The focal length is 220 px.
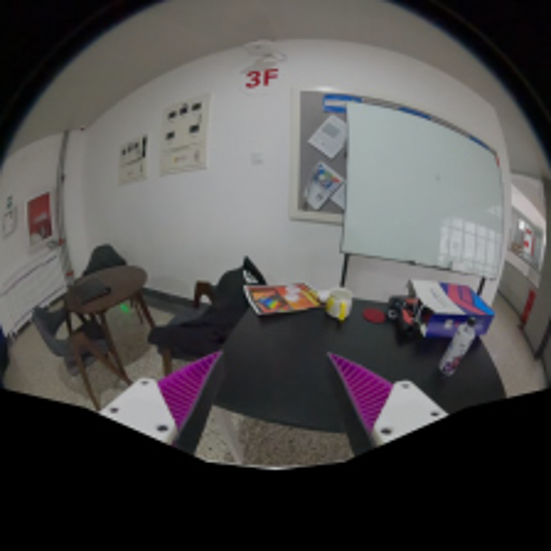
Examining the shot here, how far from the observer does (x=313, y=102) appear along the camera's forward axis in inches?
45.14

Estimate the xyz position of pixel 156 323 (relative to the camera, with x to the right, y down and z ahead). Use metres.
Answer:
(-1.255, 0.510, 1.969)

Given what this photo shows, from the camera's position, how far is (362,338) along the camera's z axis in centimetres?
63.2

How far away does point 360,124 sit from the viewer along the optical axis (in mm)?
882

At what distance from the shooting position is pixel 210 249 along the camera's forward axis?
6.009 feet

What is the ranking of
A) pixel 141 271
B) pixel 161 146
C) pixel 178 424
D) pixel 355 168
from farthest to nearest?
pixel 161 146 → pixel 141 271 → pixel 355 168 → pixel 178 424

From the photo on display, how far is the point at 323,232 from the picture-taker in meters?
1.521

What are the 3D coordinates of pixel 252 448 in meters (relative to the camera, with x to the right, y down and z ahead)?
(-0.132, 0.966, 0.887)

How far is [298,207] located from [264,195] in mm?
278

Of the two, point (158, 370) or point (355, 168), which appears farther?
point (158, 370)

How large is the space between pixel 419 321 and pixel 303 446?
91.3 cm

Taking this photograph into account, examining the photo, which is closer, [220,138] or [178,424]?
[178,424]

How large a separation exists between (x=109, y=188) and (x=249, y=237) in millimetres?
2090

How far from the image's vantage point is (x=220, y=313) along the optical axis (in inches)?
35.83

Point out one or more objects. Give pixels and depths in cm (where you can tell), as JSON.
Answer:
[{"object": "clear bottle", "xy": [451, 348]}, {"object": "dark bag", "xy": [227, 298], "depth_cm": 97.4}, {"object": "chair", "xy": [75, 348]}, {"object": "whiteboard", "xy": [419, 185], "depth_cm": 88.6}, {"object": "dark table", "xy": [276, 345], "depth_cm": 60.0}]

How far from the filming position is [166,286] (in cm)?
218.8

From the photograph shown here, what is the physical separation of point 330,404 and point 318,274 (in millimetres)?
1284

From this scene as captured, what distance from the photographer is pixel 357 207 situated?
3.356ft
